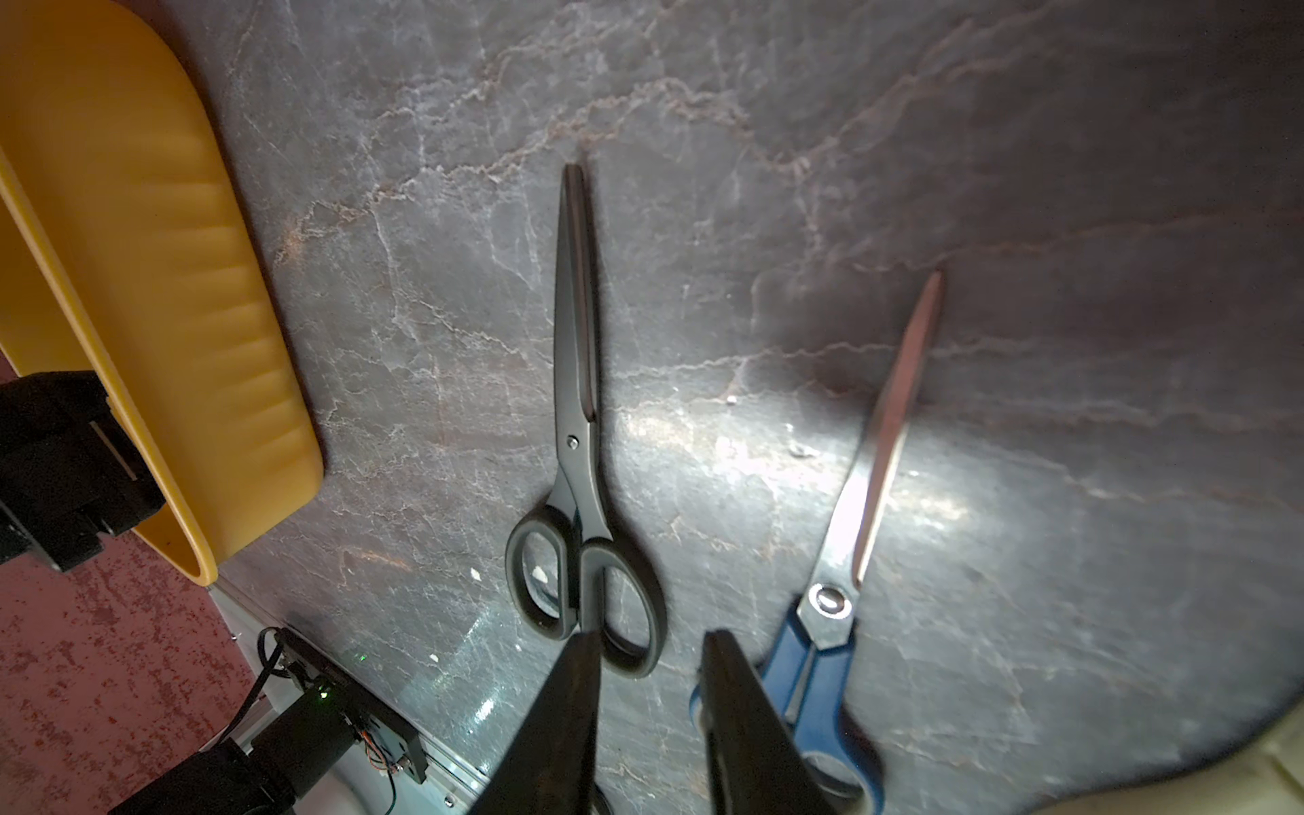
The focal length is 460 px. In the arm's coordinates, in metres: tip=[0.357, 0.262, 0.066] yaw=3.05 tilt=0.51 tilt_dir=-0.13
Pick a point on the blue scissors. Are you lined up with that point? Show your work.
Blue scissors: at (812, 652)
Where the gripper would land: (734, 510)
Offset right in the image ≈ 0.029 m
Offset up in the image ≈ -0.036 m
Image right, in the arm's axes = (cos(yaw), sin(yaw)) = (cos(3.05), sin(3.05)) = (-0.996, 0.091)
Image up, in the arm's axes = (-sin(yaw), cos(yaw)) = (-0.091, -0.996)
Move = offset right × image right + offset up × image up = 0.029 × (-0.996, 0.091) + (-0.036) × (-0.091, -0.996) = (-0.026, 0.038) m
Target = tip + move = (0.357, 0.262) + (-0.026, 0.038) = (0.331, 0.300) m
Distance to move = √((-0.026)² + 0.038²) = 0.046 m
Lined up (within 0.02 m)? 0.046 ≥ 0.02, so no
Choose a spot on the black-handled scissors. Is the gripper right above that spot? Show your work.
Black-handled scissors: at (568, 521)
Where the gripper would land: (734, 510)
Offset right in the image ≈ -0.059 m
Offset up in the image ≈ -0.024 m
Image right, in the arm's axes = (cos(yaw), sin(yaw)) = (cos(3.05), sin(3.05)) = (-0.996, 0.091)
Image up, in the arm's axes = (-sin(yaw), cos(yaw)) = (-0.091, -0.996)
Move = offset right × image right + offset up × image up = -0.059 × (-0.996, 0.091) + (-0.024) × (-0.091, -0.996) = (0.061, 0.019) m
Target = tip + move = (0.357, 0.262) + (0.061, 0.019) = (0.418, 0.281) m
Distance to move = √(0.061² + 0.019²) = 0.064 m
Lined up (within 0.02 m)? 0.064 ≥ 0.02, so no
